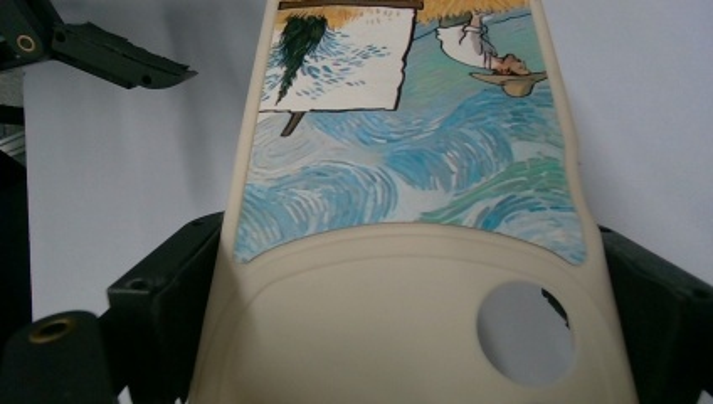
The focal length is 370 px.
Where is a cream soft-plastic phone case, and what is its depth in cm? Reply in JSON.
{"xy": [407, 207], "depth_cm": 6.9}
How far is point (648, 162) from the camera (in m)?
0.156
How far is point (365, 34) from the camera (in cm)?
8.7
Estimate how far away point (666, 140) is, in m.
0.158
